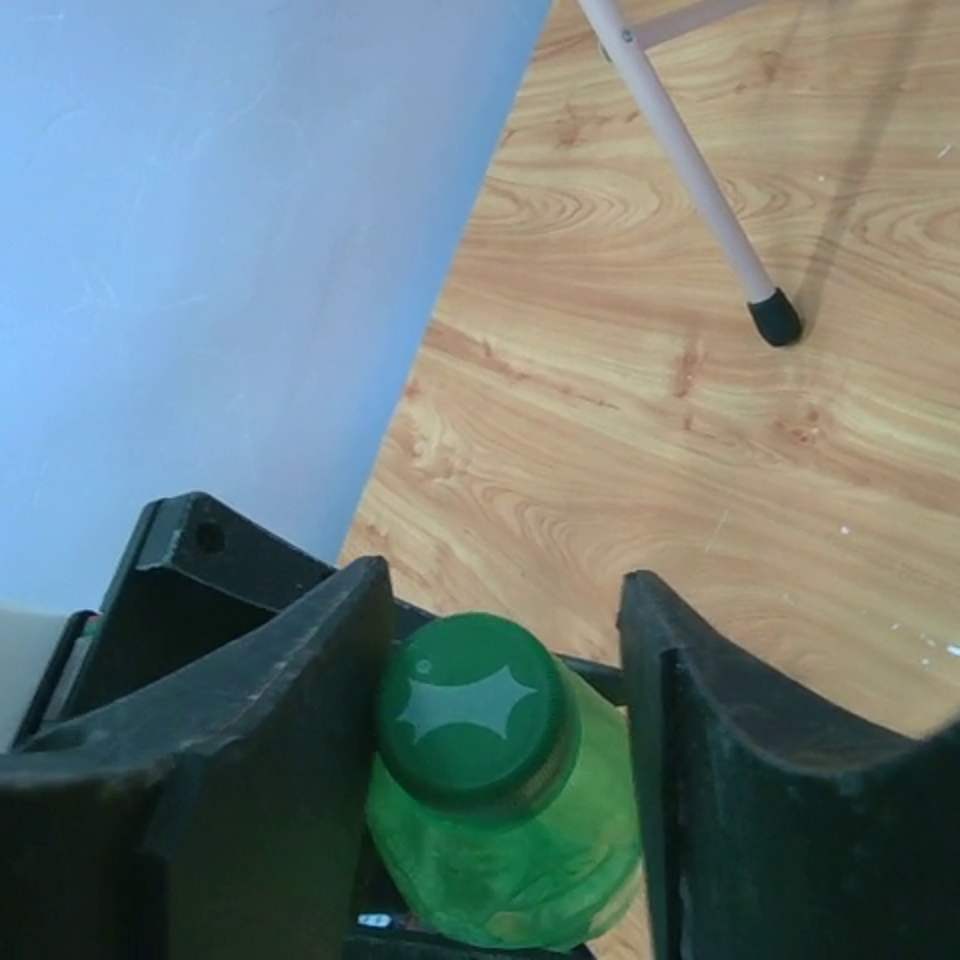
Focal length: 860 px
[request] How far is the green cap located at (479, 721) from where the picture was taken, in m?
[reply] About 0.114 m
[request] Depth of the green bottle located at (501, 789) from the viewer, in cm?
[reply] About 11.0 cm
